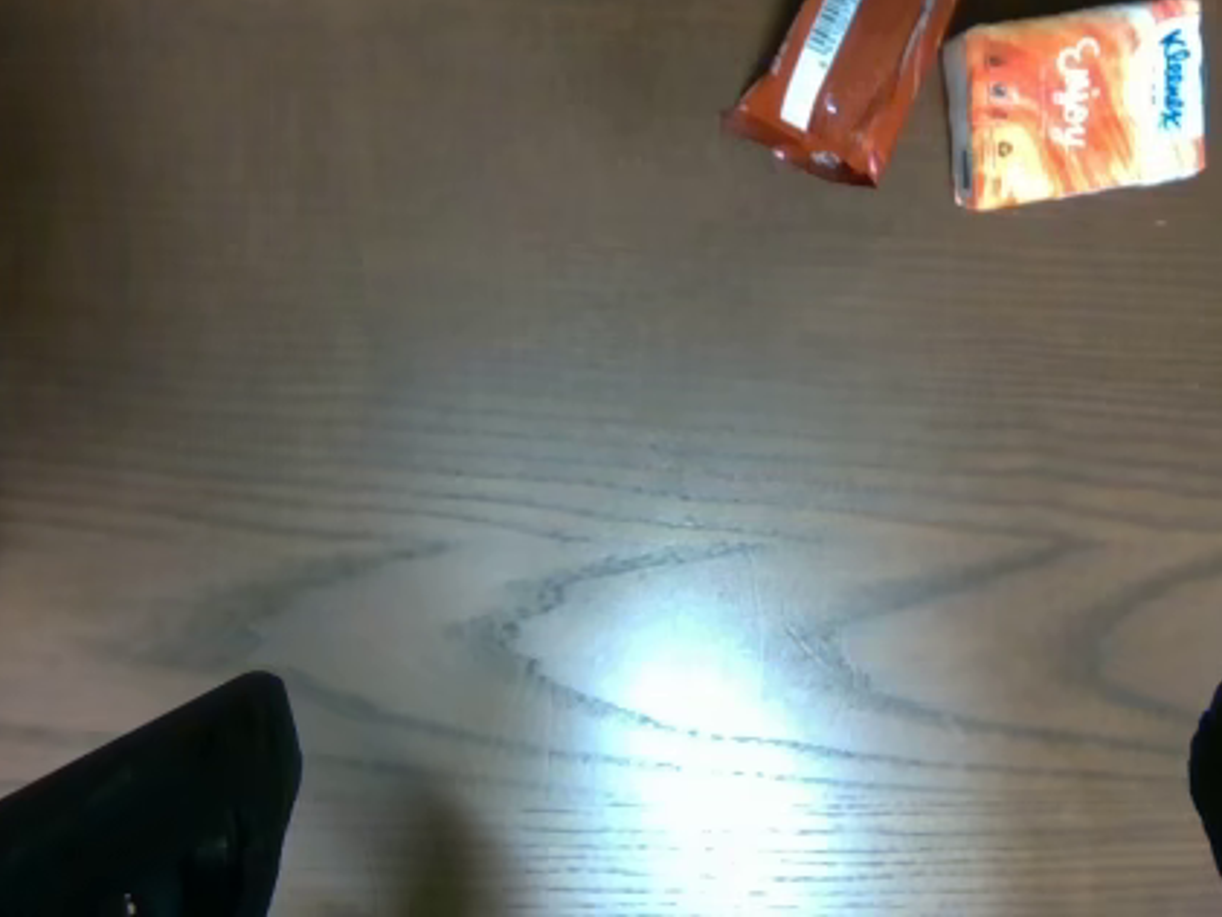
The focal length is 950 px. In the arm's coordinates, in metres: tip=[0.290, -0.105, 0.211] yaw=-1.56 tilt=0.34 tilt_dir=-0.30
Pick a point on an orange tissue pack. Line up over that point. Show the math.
Orange tissue pack: pixel (1078, 85)
Spot straight below the gripper: (671, 407)
Error right in the image ≈ 0.119 m
Error up in the image ≈ 0.100 m
Image right, in the arm's axes = (cos(yaw), sin(yaw)) = (cos(-1.56), sin(-1.56)) = (0.011, -1.000)
Image up, in the arm's axes = (-sin(yaw), cos(yaw)) = (1.000, 0.011)
Move = error right * image right + error up * image up = 0.119 * (0.011, -1.000) + 0.100 * (1.000, 0.011) = (0.101, -0.118) m
Goal = tip + move = (0.290, -0.105) + (0.101, -0.118) = (0.391, -0.223) m
Distance to move = sqrt(0.101^2 + (-0.118)^2) = 0.155 m
Lined up to begin with (within 0.02 m)? 0.155 >= 0.02, so no
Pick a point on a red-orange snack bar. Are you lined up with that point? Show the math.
Red-orange snack bar: pixel (822, 108)
Spot straight below the gripper: (671, 407)
Error right in the image ≈ 0.045 m
Error up in the image ≈ 0.094 m
Image right, in the arm's axes = (cos(yaw), sin(yaw)) = (cos(-1.56), sin(-1.56)) = (0.011, -1.000)
Image up, in the arm's axes = (-sin(yaw), cos(yaw)) = (1.000, 0.011)
Move = error right * image right + error up * image up = 0.045 * (0.011, -1.000) + 0.094 * (1.000, 0.011) = (0.094, -0.044) m
Goal = tip + move = (0.290, -0.105) + (0.094, -0.044) = (0.384, -0.149) m
Distance to move = sqrt(0.094^2 + (-0.044)^2) = 0.104 m
Lined up (within 0.02 m)? 0.104 >= 0.02, so no
